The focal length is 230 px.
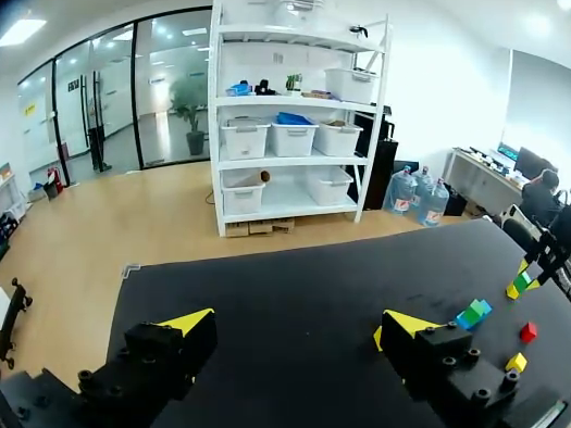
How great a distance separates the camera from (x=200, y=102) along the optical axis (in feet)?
8.377

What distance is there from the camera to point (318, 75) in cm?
162.8

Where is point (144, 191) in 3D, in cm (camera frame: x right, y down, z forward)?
(-160.1, -27.6, 223.6)

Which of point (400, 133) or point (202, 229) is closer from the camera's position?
point (202, 229)

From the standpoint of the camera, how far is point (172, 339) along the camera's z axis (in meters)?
0.066

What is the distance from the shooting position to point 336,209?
179.9 cm

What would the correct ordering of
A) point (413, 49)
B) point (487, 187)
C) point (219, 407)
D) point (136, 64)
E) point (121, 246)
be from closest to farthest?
point (219, 407)
point (121, 246)
point (413, 49)
point (136, 64)
point (487, 187)

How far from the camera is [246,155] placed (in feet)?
4.643

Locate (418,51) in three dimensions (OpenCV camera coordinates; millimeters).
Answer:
(1327, -1729, 1628)

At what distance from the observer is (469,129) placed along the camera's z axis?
2.163m

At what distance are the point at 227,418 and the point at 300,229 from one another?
1614mm

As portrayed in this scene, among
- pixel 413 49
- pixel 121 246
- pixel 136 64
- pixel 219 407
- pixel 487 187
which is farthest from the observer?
pixel 487 187

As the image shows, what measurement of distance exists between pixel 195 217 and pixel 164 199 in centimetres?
54.3

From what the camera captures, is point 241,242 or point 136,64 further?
point 136,64

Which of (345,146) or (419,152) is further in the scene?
(419,152)

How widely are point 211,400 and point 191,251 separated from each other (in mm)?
1421

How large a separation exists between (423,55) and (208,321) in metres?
2.763

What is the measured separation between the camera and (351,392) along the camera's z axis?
22.0 cm

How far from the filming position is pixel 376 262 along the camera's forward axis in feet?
1.447

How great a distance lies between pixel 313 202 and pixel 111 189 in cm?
247.7

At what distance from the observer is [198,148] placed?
2881mm

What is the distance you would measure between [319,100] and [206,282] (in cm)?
132.5

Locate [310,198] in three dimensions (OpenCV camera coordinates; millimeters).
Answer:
(204, -130, 1872)
